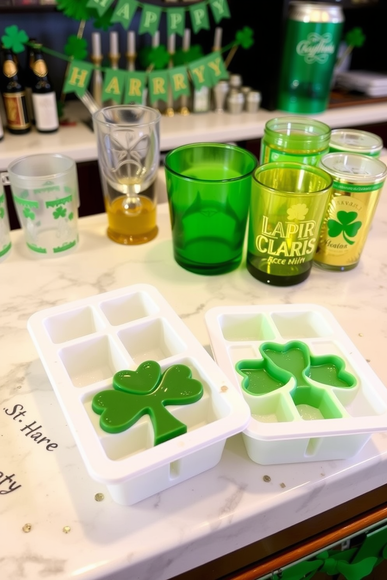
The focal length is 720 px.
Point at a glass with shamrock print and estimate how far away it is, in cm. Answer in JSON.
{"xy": [128, 170], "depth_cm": 76.5}
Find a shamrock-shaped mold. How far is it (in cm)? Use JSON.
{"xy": [297, 379], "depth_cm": 56.6}
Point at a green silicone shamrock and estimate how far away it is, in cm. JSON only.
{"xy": [147, 399], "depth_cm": 53.7}
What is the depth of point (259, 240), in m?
0.699
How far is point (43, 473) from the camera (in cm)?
53.1
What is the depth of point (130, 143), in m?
0.758
